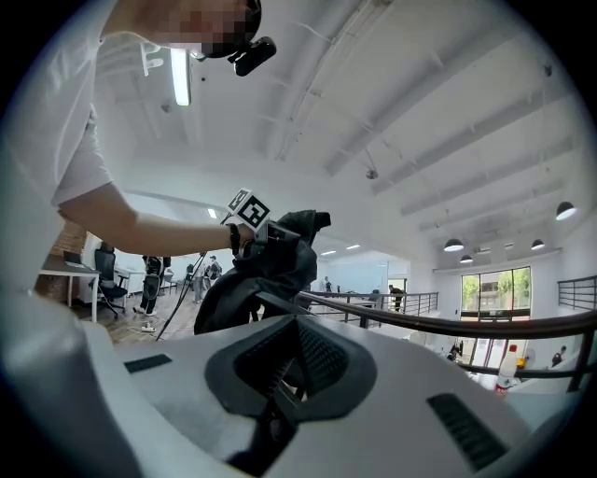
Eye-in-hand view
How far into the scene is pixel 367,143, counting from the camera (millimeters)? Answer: 1937
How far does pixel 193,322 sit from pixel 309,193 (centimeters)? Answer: 339.7
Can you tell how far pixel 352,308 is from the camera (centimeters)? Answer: 103.2
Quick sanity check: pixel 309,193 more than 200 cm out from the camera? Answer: yes
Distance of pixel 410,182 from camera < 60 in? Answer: no
